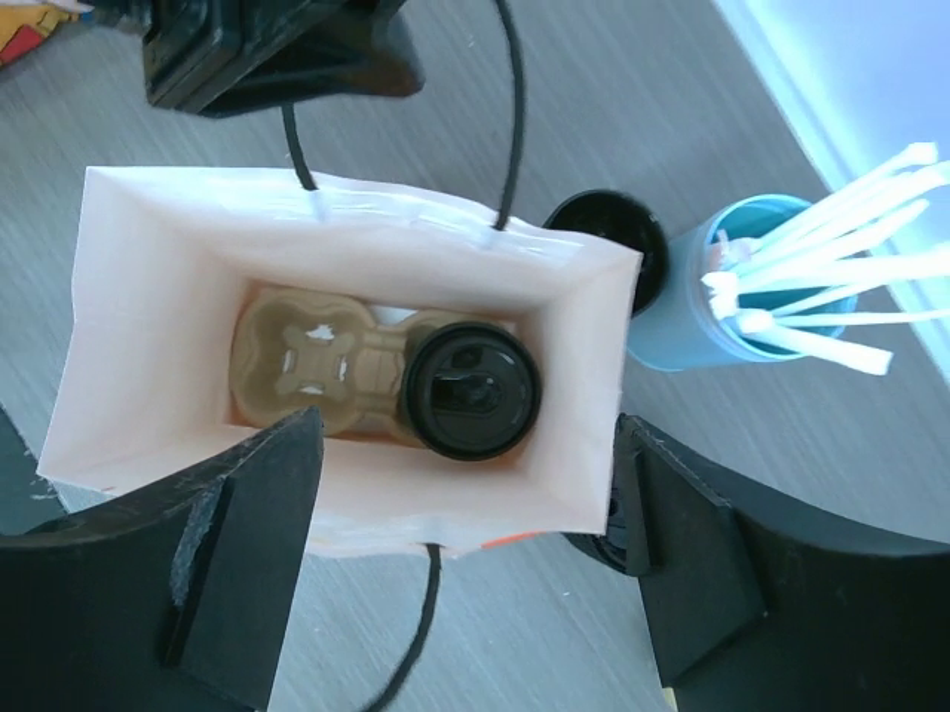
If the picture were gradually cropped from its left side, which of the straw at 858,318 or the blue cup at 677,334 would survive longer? the straw
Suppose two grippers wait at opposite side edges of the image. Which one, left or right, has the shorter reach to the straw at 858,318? right
